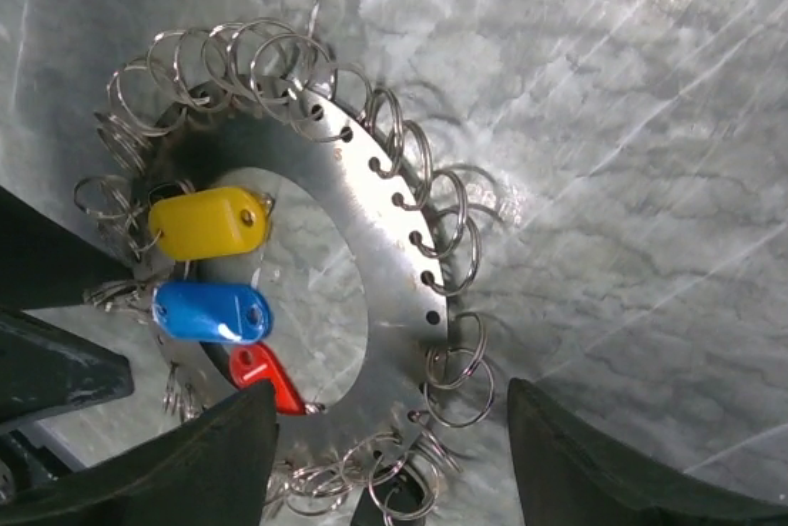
Q1. If pixels are streamed from the bottom row upward, does the yellow-headed key located at column 223, row 221 arrive before the red tag located at column 251, row 364?
A1. no

Q2. If you covered the right half of this photo with your hand, would most of the yellow-headed key located at column 223, row 221 still be visible?
A2. yes

Q3. Which side should I shove the blue tag located at column 204, row 311 from, left or right, so it slides out of the frame across the more distant side edge?
A3. left

